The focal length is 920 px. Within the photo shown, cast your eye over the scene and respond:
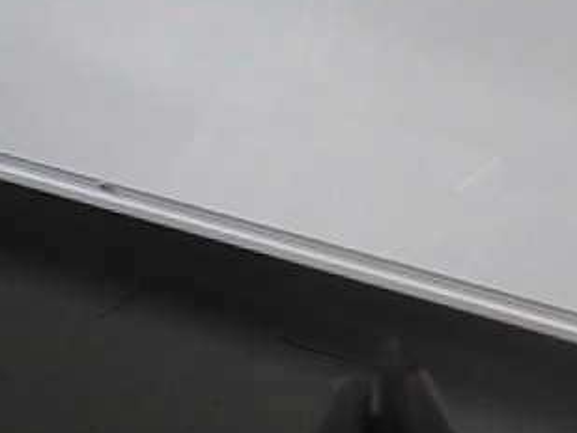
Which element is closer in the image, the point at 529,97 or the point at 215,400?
the point at 529,97

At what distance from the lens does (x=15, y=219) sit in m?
1.332

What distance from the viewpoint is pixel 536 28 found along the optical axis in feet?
1.312

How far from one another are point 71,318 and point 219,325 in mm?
197

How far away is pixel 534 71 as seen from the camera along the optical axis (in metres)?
0.409

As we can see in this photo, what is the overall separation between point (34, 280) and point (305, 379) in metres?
0.398

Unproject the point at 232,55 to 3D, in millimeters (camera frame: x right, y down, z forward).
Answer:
(-28, -81, 465)

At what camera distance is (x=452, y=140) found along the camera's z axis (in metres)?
0.440

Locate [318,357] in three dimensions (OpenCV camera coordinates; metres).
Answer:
(0.039, 0.181, 1.189)

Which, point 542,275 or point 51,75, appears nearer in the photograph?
point 542,275

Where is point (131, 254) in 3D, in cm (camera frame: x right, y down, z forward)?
(-21.4, 5.2, 129.1)

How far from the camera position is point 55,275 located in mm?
1287

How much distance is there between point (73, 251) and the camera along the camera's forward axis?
1.301m

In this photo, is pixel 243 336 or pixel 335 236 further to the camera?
pixel 243 336

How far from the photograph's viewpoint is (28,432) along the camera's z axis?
1186mm

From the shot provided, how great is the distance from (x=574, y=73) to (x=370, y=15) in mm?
98

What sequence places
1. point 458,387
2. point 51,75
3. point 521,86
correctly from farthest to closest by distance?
point 458,387 > point 51,75 > point 521,86

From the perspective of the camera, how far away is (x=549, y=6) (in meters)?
0.393

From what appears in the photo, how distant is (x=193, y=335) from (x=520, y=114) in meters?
0.861

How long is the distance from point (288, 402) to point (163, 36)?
30.13 inches

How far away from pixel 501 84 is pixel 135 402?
34.48 inches

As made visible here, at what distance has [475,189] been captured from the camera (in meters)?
0.447

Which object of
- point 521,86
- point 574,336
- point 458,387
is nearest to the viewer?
point 521,86
